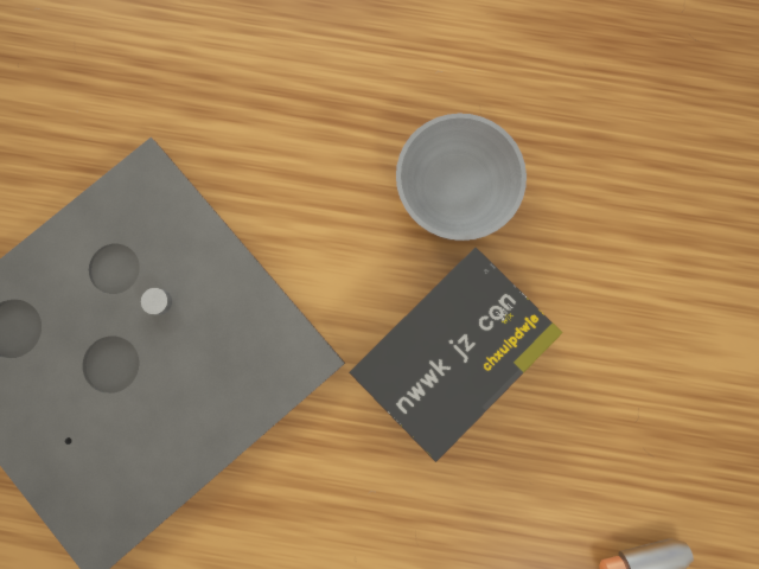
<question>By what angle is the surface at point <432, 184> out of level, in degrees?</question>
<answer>About 1 deg.</answer>
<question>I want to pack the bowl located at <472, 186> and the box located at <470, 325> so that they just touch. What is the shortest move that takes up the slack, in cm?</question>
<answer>About 0.6 cm.</answer>
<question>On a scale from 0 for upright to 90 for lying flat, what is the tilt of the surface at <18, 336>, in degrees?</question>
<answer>About 90 deg.</answer>
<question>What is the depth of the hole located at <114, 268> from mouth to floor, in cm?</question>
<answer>About 0.3 cm.</answer>
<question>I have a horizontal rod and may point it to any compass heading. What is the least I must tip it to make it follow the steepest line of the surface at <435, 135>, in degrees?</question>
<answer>About 58 deg.</answer>
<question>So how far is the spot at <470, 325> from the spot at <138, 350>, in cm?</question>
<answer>About 20.4 cm.</answer>
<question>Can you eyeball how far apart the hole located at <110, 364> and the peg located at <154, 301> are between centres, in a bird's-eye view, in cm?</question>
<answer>About 4.8 cm.</answer>
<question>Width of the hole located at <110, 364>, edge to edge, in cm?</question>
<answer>About 3.5 cm.</answer>
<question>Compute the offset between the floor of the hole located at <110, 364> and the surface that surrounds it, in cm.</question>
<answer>About 0.4 cm.</answer>
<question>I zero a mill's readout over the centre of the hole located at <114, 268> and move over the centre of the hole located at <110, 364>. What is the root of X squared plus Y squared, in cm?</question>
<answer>About 6.0 cm.</answer>
